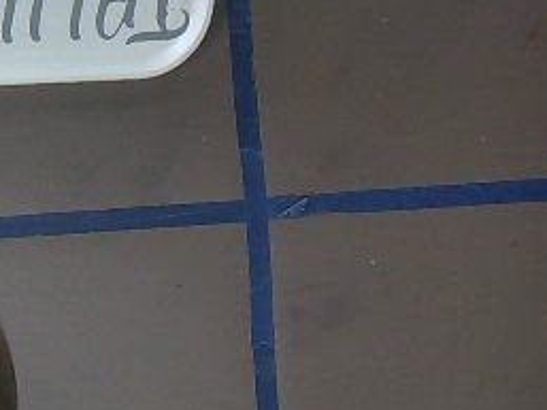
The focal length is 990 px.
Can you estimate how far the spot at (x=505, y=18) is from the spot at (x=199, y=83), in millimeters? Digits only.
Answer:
134
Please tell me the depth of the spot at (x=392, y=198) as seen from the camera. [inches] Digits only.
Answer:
17
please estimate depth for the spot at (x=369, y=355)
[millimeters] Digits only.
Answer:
446
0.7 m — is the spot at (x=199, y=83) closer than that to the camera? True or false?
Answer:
true
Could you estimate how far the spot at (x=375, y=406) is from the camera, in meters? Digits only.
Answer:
0.45
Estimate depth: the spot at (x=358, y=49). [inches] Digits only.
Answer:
17
